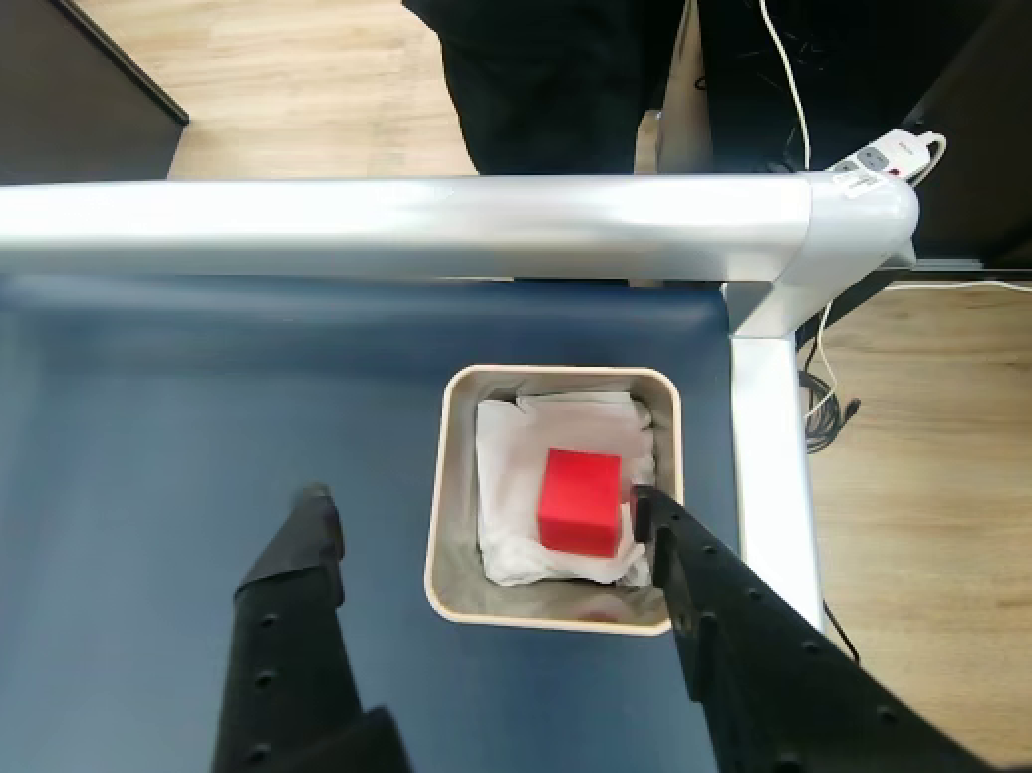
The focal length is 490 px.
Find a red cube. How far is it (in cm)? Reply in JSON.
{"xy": [582, 499], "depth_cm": 16.2}
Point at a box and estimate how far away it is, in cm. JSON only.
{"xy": [449, 507], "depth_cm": 15.9}
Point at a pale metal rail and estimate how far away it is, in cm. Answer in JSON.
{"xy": [361, 228], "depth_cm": 16.4}
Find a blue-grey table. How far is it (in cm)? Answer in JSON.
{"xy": [122, 469], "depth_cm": 24.4}
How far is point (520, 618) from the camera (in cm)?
14.3
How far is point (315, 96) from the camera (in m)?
1.326
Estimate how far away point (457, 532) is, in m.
0.162
